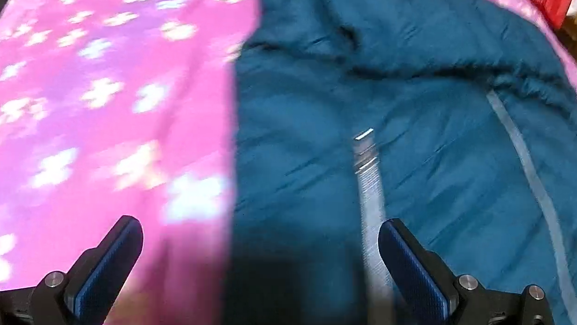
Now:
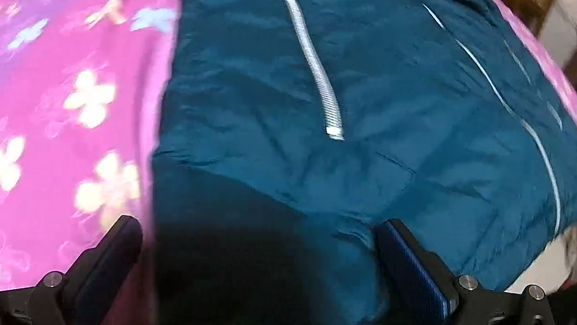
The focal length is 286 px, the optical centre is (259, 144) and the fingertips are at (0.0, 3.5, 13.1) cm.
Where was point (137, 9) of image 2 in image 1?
[177, 172]
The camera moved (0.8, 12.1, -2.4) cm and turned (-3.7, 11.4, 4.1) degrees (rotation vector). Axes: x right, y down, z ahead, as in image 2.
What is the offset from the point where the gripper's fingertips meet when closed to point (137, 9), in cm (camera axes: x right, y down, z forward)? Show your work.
Match in image 1: (177, 172)
Lens distortion: too large to triangulate
Estimated depth ≈ 20.6 cm
Right of the camera ≈ -10.2 cm
Down from the camera ≈ -11.3 cm
Offset = (right, down, depth) - fingertips = (-10.2, -11.3, 20.6) - (0.0, 3.5, 13.1) = (-10.2, -14.8, 7.5) cm
Is that point where the fingertips would close? no
